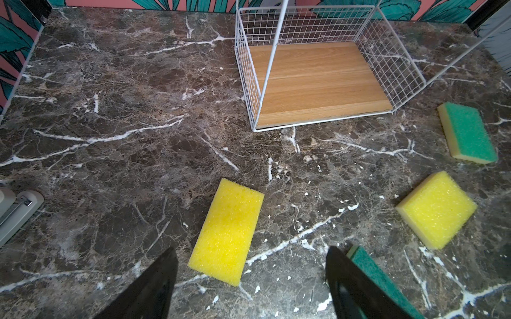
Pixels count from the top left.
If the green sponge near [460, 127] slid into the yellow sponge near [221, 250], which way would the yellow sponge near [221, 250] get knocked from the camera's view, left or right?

left

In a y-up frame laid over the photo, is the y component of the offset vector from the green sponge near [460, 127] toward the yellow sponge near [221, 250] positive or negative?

negative

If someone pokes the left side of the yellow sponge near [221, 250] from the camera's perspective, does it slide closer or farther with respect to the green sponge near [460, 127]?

closer

